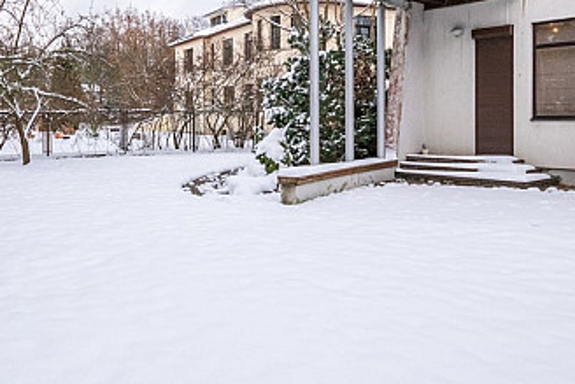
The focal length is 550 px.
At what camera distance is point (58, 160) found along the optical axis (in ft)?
44.4

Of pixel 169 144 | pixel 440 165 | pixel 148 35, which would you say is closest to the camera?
pixel 440 165

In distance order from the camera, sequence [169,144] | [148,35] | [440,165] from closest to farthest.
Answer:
[440,165], [169,144], [148,35]

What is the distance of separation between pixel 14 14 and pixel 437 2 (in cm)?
940

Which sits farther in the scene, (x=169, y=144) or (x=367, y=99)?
(x=169, y=144)

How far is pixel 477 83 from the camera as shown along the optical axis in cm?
1013

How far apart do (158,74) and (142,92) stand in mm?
906

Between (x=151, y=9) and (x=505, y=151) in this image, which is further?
(x=151, y=9)

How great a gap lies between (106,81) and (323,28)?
21.8ft

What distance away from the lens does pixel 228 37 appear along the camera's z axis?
2927cm

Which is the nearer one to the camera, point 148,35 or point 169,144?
point 169,144

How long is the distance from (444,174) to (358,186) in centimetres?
150

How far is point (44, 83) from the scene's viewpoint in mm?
12525

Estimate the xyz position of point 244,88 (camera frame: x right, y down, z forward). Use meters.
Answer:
(-1.39, -3.31, 17.27)

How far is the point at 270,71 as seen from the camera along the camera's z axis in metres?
20.7

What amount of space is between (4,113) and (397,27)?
32.2 ft

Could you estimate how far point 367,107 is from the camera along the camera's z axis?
34.0 ft

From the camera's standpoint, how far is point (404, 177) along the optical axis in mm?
10015

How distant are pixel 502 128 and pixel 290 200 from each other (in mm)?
4480

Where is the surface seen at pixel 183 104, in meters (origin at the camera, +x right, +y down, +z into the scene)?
(-3.26, -2.74, 16.69)

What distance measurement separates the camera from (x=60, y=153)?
15182 mm

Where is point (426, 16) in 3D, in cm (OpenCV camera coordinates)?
(252, -330, 1058)

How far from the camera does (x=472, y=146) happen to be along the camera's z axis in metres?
10.3
